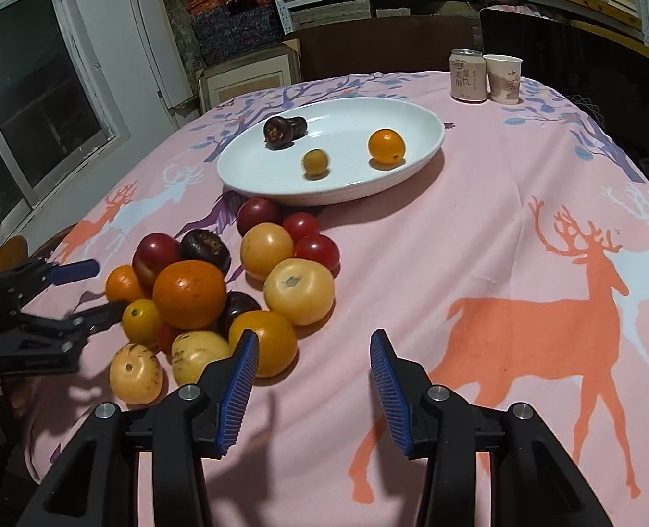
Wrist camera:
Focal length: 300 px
Could you estimate how far the orange-yellow fruit at x=266, y=341 is from the camera?
=> I'd estimate 0.141m.
Can you tell how far the can at x=467, y=75 is from the camera?
=> 0.371m, roughly.
Give me the depth of the paper cup at x=503, y=78.
=> Estimated at 0.354m.
Is the surface at x=357, y=337 more than 0.08m from where the picture was taken?
=> Yes.
What's the depth to the surface at x=322, y=21?
=> Estimated at 1.081m.
For this image, determine the depth of the surface at x=157, y=127.
=> Maybe 1.291m.
The surface at x=102, y=244 is how far from the camera?
=> It's about 0.320m away.
